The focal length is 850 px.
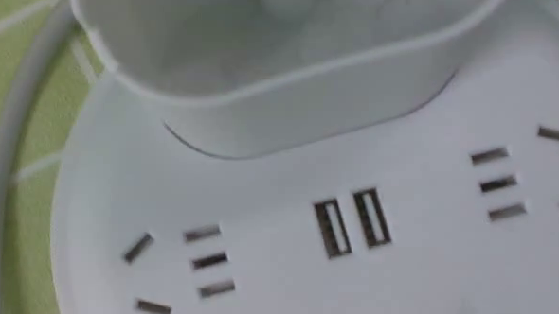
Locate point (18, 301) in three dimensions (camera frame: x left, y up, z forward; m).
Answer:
(0.065, -0.036, 0.211)

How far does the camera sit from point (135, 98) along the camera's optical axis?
18.6 cm

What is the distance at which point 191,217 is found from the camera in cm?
18.2

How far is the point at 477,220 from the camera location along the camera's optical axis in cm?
17.8

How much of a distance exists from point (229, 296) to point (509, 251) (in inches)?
2.31

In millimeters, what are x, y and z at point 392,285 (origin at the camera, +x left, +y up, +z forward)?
(-23, -27, 178)

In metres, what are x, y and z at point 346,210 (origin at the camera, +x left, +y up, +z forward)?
(-0.014, -0.011, 0.180)

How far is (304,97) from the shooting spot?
140 mm

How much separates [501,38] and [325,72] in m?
0.07

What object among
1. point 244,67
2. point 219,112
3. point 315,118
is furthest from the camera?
point 244,67

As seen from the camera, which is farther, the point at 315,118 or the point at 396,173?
the point at 396,173

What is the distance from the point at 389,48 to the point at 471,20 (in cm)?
1.2

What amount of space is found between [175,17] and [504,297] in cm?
8.8

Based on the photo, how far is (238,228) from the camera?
18.1 centimetres

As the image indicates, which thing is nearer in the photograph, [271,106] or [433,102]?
[271,106]

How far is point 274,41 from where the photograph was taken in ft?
0.59

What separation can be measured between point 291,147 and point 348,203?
0.056 feet

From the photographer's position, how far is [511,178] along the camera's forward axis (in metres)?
0.18

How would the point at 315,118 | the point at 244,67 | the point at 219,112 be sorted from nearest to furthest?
the point at 219,112, the point at 315,118, the point at 244,67

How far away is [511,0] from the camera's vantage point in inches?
7.29

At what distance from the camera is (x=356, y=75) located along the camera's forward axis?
5.31 inches

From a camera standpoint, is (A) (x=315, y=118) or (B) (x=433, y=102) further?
(B) (x=433, y=102)

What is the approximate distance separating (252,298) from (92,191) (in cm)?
4.2
